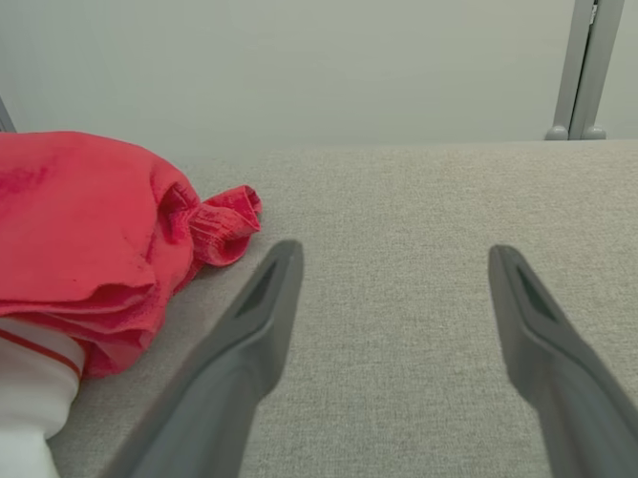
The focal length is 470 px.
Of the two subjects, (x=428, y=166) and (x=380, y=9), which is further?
(x=380, y=9)

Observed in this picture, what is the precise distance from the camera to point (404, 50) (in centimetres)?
72.9

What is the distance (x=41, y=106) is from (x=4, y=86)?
63 millimetres

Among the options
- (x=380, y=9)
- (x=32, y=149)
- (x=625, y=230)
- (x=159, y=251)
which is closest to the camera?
(x=159, y=251)

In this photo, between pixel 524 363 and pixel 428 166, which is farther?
pixel 428 166

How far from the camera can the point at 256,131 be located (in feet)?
2.757

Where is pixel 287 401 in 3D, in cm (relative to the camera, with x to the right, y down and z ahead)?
(-1.5, 8.1, 23.6)

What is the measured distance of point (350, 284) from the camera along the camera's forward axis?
0.294 meters

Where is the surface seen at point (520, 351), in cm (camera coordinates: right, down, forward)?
(3.6, 2.0, 8.0)

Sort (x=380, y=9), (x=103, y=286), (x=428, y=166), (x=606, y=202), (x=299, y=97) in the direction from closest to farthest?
(x=103, y=286)
(x=606, y=202)
(x=428, y=166)
(x=380, y=9)
(x=299, y=97)

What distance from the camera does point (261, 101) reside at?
2.650 ft

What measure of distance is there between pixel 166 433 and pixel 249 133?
81.3 centimetres

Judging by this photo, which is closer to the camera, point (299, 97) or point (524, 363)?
point (524, 363)

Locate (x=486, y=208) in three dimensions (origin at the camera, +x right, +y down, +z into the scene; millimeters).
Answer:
(128, -24, 344)

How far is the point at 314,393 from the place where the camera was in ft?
0.777

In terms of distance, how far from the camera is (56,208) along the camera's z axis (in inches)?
8.96

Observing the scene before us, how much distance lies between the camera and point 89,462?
22.6cm

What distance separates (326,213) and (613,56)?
2.073 ft

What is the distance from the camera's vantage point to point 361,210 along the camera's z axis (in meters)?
0.361

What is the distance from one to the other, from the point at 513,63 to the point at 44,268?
737 mm

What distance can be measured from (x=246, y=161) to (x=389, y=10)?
39.9 centimetres

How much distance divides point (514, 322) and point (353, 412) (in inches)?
6.27

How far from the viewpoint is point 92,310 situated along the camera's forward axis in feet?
0.632
